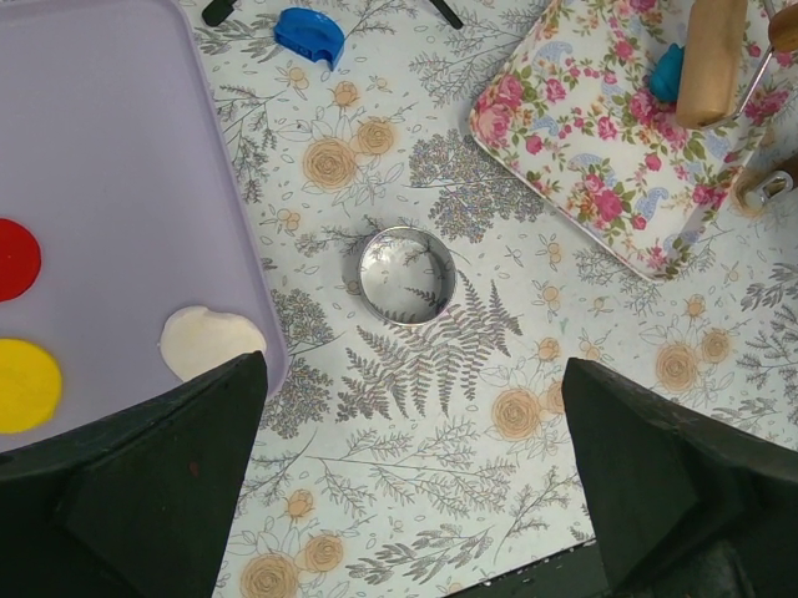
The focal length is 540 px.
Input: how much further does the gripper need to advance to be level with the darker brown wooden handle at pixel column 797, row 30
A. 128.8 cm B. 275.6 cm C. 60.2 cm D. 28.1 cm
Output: D
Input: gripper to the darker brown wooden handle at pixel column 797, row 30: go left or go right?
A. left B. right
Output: B
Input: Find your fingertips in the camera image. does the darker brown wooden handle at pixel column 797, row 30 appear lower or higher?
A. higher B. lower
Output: A
